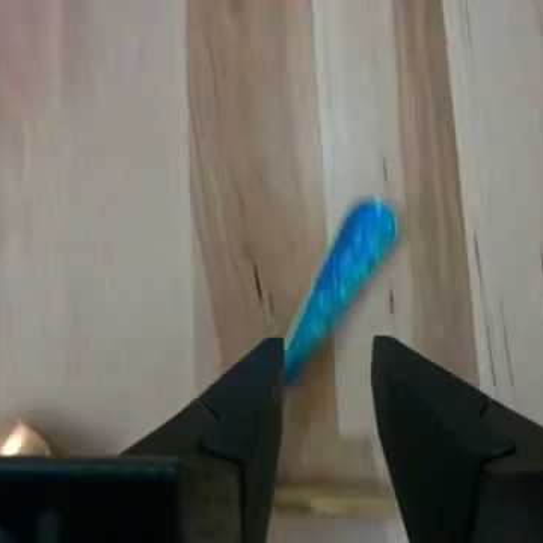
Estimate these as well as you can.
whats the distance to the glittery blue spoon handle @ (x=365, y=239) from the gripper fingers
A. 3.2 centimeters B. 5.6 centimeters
B.
